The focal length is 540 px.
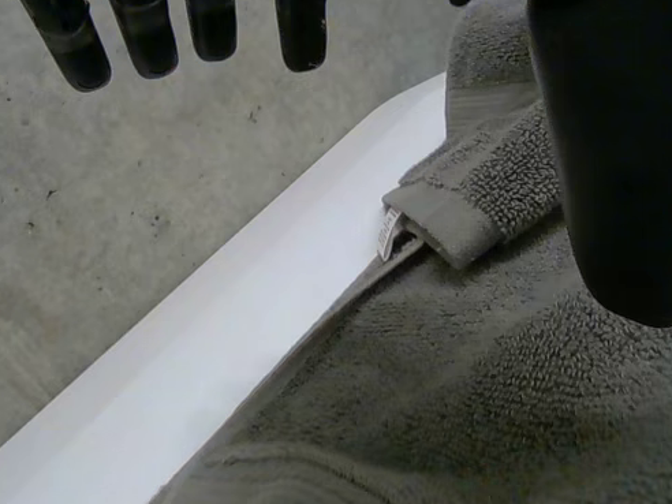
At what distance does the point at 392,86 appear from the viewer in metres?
0.915

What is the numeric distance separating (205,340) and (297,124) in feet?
1.469

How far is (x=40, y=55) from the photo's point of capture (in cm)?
56.0

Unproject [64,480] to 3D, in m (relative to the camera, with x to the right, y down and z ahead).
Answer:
(-0.171, 0.144, 0.334)

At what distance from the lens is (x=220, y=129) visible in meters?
0.691

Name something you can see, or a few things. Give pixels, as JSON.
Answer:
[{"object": "towel", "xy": [491, 414]}, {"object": "small white label", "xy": [391, 232]}]

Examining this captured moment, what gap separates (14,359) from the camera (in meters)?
0.514

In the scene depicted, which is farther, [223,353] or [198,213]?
[198,213]

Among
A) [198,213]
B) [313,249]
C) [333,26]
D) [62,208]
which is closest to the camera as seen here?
[313,249]

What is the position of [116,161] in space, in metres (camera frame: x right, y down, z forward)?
(-0.252, -0.103, 0.600)

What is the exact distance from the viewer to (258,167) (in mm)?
723

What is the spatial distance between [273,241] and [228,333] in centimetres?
17.5

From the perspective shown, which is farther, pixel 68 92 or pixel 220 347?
pixel 68 92

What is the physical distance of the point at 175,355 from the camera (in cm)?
41.6

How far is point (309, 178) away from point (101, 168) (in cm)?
25.9

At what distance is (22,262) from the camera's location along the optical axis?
0.529 m

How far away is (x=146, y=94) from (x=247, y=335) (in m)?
0.395

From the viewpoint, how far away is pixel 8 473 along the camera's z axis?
0.413m
